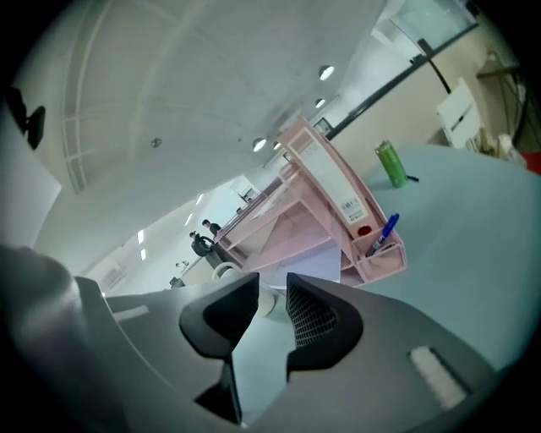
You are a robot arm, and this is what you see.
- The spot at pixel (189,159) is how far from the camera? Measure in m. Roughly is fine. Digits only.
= 3.0
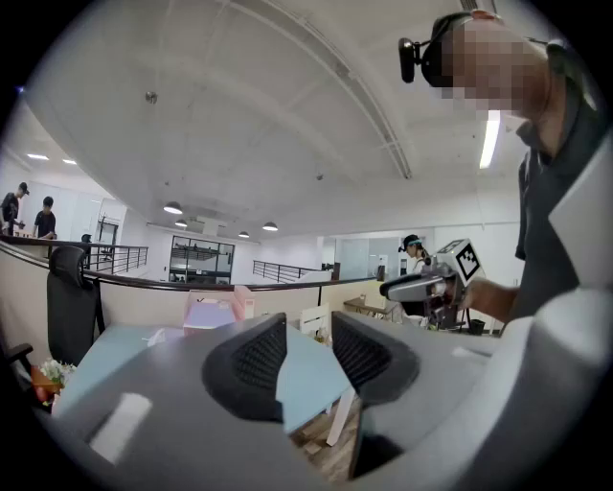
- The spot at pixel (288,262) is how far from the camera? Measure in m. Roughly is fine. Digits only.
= 6.0
